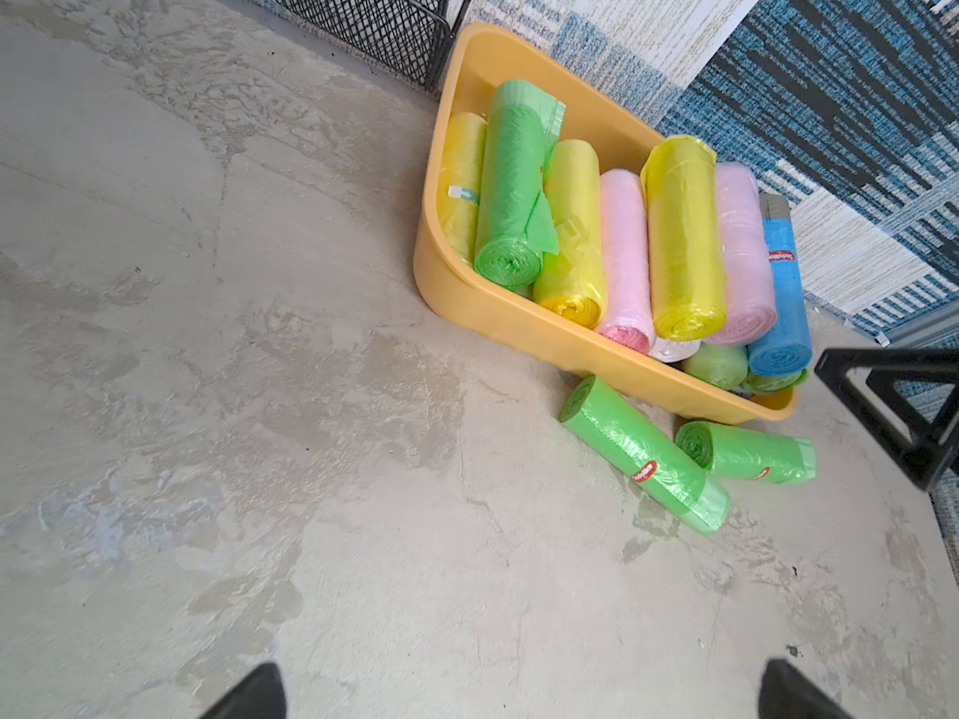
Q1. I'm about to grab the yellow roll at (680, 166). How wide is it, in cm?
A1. Looks like 4.6 centimeters.

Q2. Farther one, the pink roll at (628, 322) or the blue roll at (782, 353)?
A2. The blue roll is further.

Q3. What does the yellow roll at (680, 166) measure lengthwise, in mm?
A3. It's about 144 millimeters long.

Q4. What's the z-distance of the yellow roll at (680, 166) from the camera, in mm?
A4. It's 343 millimeters away.

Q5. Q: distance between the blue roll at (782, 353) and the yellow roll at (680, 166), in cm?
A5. Around 14.9 centimeters, point to point.

